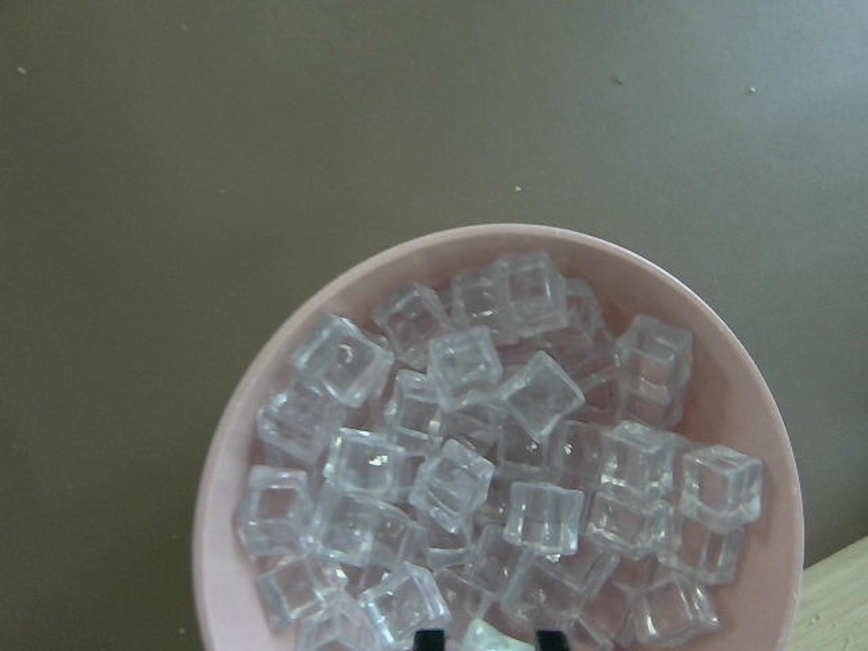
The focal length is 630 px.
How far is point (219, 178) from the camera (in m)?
0.281
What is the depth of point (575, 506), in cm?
23.9
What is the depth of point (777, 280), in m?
0.329
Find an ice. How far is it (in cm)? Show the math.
Position in the image: (411, 318)
Endpoints: (391, 342), (442, 309)
Span in the image = √((442 - 391)² + (342 - 309)²) = 61 px
Physical span ≈ 2.3 cm
Depth = focal length × physical span / span in the image = 630 × 2.3 / 61 = 23.8 cm
